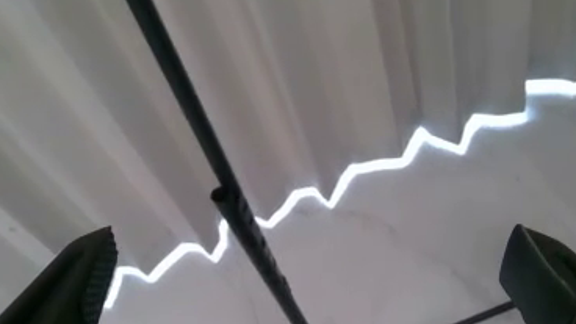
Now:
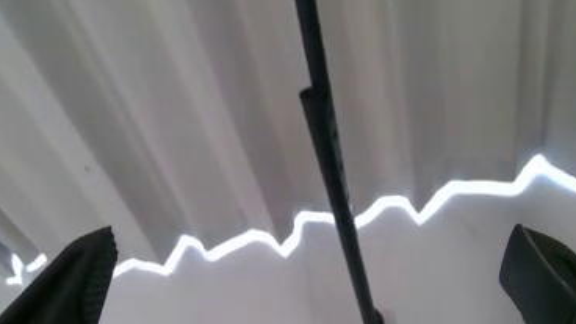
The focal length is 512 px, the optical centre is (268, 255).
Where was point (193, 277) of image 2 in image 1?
[136, 306]
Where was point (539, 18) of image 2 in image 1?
[396, 14]
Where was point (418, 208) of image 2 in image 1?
[327, 196]
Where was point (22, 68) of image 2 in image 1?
out of view
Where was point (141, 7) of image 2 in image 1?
[23, 78]
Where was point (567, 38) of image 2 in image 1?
[424, 27]
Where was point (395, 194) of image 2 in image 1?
[304, 187]
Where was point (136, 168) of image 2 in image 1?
[54, 223]
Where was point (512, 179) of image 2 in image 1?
[404, 154]
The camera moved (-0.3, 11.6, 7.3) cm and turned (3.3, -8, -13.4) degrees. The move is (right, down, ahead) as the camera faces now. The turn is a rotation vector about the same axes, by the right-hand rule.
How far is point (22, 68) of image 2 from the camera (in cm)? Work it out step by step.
Match in image 1: out of view, so can't triangulate
Depth by eye ≈ 107.7 cm
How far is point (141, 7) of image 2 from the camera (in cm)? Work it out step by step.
Match in image 1: (23, 78)
Lens distortion: small
With the camera's turn undone = (23, 78) rotated by (-3.3, 8, 13.4) degrees = (149, 78)
Disparity in y = 78 − 7 = 71 px
Pixels from centre = 78 − 255 = -177 px
Depth = (focal length × move down − pixels from centre × move ahead) ÷ disparity = (512 × 11.6 − (-177) × 7.3) ÷ 71 = (5939.2 − (-1292.1)) ÷ 71 = 7231.3 ÷ 71 = 101.8 cm
